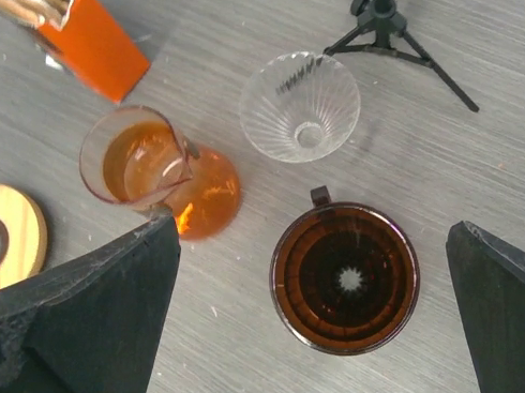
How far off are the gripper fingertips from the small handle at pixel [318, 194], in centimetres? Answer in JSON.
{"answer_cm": 20}

